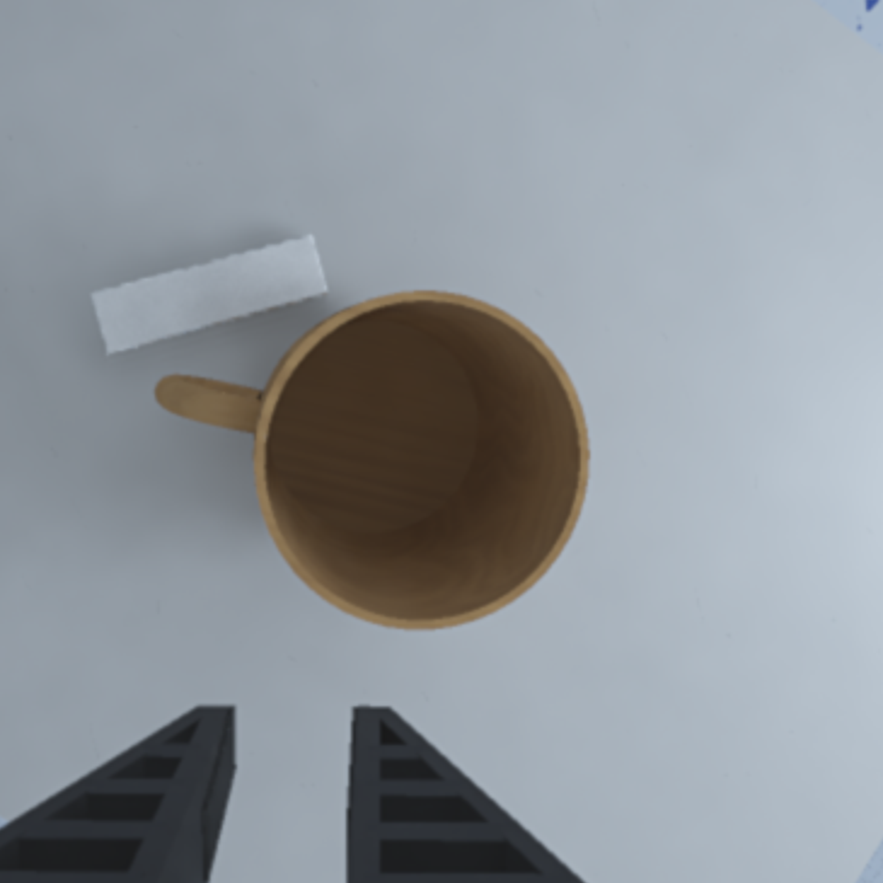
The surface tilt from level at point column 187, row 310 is 0°.
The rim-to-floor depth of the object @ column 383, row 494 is 116 mm.
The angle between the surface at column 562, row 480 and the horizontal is 90°.
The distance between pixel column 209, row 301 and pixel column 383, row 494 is 96 mm.
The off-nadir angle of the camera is 12°.
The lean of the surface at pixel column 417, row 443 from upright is 90°.
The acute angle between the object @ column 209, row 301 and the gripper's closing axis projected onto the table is 16°.
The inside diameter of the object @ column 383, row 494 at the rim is 87 mm.
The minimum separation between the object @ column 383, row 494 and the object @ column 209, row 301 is 10 mm.
